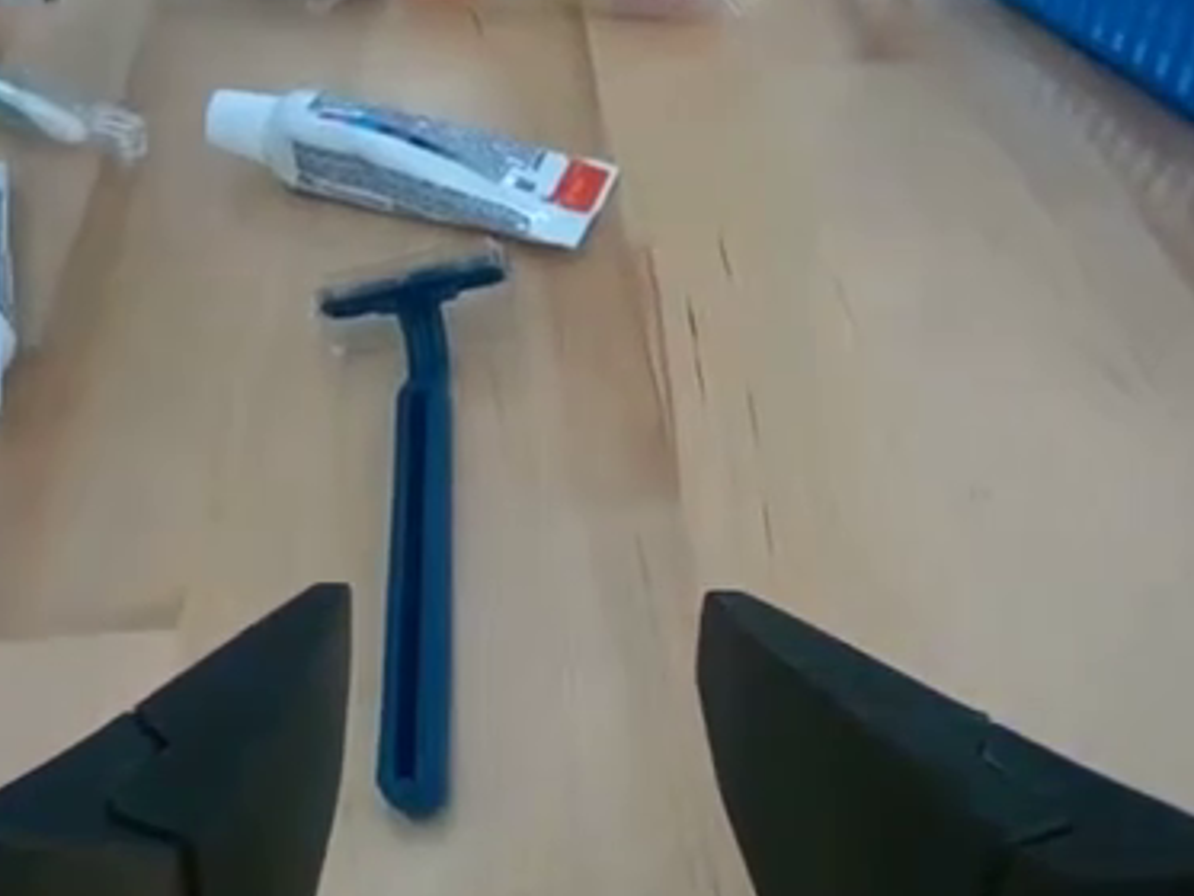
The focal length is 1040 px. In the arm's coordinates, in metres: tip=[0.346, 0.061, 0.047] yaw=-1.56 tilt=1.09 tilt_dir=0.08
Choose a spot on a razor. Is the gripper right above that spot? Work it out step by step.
Razor: pixel (411, 539)
Where the gripper would land: (572, 844)
Gap right in the image ~ -0.024 m
Gap up in the image ~ 0.053 m
Image right, in the arm's axes = (cos(yaw), sin(yaw)) = (cos(-1.56), sin(-1.56)) = (0.011, -1.000)
Image up, in the arm's axes = (-sin(yaw), cos(yaw)) = (1.000, 0.011)
Move = gap right * image right + gap up * image up = -0.024 * (0.011, -1.000) + 0.053 * (1.000, 0.011) = (0.053, 0.025) m
Goal = tip + move = (0.346, 0.061) + (0.053, 0.025) = (0.399, 0.086) m
Length of the move = sqrt(0.053**2 + 0.025**2) = 0.059 m
Lined up (within 0.02 m)? 0.059 >= 0.02, so no
